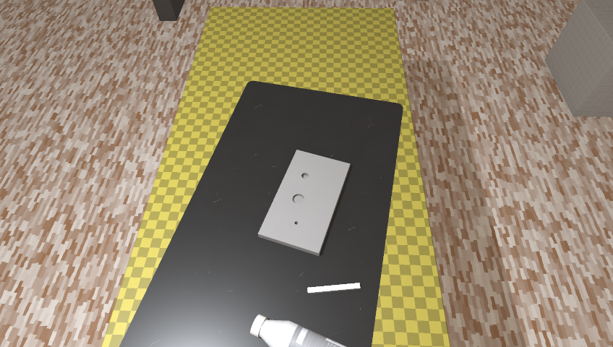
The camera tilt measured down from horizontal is 55 degrees.
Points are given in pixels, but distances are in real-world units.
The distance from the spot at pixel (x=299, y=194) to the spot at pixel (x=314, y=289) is 7.1 inches.
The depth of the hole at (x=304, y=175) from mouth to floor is 0.3 inches.
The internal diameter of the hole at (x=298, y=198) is 0.9 inches.
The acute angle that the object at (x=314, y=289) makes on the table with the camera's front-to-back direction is 86 degrees.
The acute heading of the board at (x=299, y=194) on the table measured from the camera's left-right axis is 71 degrees.
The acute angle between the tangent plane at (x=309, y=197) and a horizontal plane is 0 degrees.
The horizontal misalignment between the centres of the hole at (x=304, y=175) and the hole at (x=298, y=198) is 2.1 inches.
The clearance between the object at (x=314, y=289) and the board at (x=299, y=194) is 2.1 inches.
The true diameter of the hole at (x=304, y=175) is 0.5 inches.
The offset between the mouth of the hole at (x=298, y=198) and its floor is 0.2 inches.
